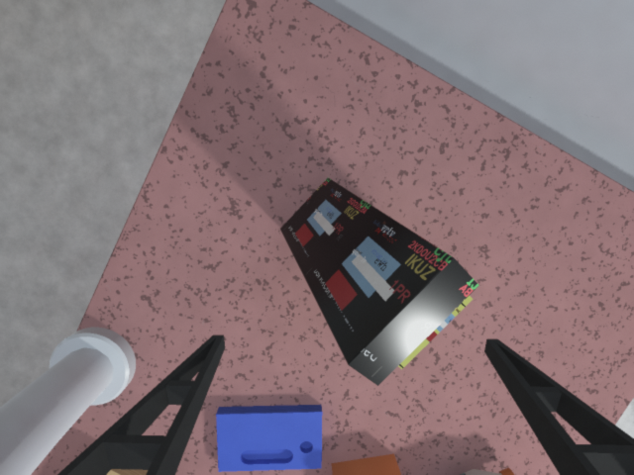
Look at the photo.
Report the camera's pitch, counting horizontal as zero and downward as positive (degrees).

81

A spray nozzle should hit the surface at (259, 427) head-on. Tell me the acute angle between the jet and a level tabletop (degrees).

90

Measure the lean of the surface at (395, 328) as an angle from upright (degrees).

74

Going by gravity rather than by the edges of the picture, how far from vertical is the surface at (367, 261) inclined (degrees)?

16

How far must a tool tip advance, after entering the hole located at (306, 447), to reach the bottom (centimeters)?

0.8

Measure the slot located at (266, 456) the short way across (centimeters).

2.0

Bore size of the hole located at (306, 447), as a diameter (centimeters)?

1.6

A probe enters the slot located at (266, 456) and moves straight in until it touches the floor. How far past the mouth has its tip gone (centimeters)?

0.8

